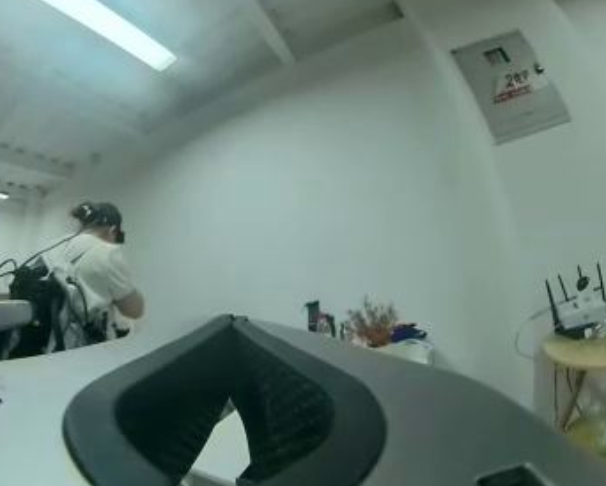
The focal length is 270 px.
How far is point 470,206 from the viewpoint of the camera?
5.235 ft

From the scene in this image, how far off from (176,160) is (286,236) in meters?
1.438

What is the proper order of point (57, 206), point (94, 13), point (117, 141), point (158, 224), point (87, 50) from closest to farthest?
point (94, 13)
point (87, 50)
point (158, 224)
point (117, 141)
point (57, 206)

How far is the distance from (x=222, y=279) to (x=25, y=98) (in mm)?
2813

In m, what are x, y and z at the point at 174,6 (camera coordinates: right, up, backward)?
(-0.860, 1.714, -1.302)

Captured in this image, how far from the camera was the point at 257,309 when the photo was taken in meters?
2.018

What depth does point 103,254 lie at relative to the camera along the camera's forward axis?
36.59 inches

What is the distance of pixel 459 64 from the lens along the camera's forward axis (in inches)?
54.27

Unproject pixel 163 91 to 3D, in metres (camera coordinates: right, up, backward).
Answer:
(-1.380, 1.529, -2.168)

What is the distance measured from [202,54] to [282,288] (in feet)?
6.864

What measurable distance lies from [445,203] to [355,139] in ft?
2.403

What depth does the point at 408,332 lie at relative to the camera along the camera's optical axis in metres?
1.454

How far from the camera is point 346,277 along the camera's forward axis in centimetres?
182.9

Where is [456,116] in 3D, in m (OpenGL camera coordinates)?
(1.041, 0.763, -1.587)

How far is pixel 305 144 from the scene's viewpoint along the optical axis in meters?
1.952

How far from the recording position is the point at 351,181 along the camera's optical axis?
183.6cm

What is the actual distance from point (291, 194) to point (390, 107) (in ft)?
3.128

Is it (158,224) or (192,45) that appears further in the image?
(158,224)

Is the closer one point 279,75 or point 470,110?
point 470,110

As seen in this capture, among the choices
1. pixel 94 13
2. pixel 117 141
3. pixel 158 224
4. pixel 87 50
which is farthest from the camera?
pixel 117 141

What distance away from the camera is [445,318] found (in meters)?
1.629

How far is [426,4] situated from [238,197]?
2063 mm

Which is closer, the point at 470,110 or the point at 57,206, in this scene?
the point at 470,110
